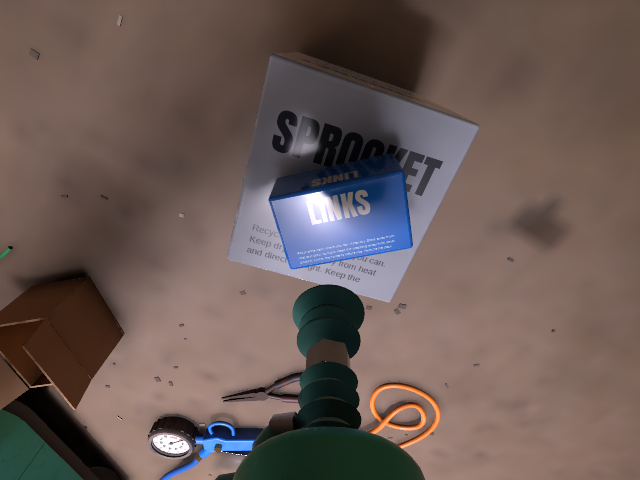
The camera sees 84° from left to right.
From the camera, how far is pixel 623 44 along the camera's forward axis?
321 millimetres

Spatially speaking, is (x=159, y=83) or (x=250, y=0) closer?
(x=250, y=0)

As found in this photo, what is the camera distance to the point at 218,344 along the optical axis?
507 mm

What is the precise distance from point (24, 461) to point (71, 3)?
0.587 m

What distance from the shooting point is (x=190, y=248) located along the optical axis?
433mm

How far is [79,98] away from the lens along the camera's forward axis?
35.3 cm

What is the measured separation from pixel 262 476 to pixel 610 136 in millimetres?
452

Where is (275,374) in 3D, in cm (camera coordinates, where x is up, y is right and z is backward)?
(-20.4, -6.7, -53.4)

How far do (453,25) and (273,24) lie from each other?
162 mm

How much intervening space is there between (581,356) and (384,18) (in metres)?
0.517

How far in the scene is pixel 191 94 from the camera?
349 millimetres

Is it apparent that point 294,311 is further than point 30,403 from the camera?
No

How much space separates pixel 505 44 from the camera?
32.3 cm

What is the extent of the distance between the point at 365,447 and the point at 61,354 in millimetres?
451

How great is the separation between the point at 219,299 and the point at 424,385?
1.094ft

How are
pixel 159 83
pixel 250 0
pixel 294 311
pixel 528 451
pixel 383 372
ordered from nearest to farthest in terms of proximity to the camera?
pixel 294 311
pixel 250 0
pixel 159 83
pixel 383 372
pixel 528 451

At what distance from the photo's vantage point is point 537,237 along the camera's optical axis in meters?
0.415

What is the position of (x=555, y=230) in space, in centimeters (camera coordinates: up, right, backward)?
(1.1, 27.4, -41.1)

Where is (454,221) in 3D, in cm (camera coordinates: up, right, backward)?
(2.1, 15.5, -40.8)

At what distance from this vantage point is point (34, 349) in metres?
0.358

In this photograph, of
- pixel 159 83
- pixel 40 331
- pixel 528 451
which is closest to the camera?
pixel 159 83

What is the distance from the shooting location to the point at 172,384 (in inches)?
21.57

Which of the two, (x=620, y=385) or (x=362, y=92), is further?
(x=620, y=385)
